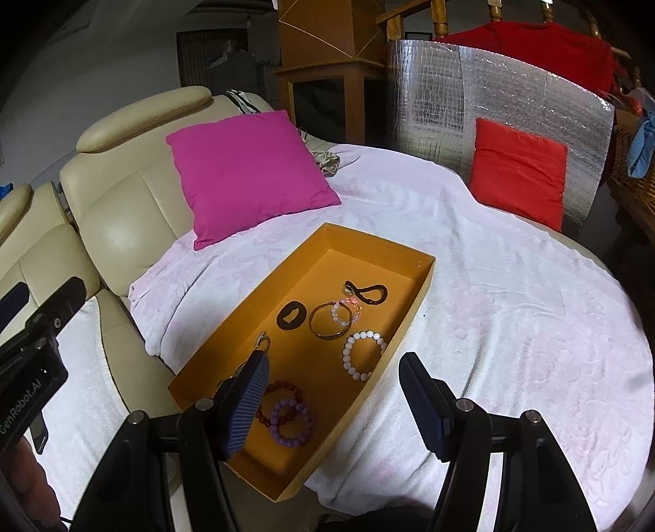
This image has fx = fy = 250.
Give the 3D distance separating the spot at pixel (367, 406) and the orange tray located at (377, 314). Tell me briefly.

Just about 13.6 centimetres.

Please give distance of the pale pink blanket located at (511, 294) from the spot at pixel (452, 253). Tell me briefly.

Just about 14.9 centimetres.

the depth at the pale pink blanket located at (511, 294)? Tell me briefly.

36.8 centimetres or so.

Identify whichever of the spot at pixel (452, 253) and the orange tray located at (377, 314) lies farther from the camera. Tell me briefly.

The spot at pixel (452, 253) is deeper.

